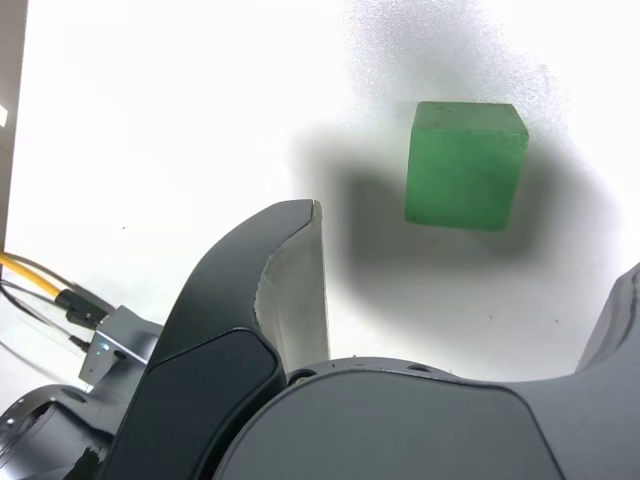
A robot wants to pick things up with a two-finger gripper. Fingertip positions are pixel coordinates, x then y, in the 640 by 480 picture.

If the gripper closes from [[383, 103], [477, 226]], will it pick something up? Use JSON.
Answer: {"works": true}

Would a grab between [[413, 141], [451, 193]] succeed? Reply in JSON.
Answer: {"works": false, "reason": "too_narrow"}

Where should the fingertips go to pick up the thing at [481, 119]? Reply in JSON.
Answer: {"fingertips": [[387, 148], [534, 160]]}

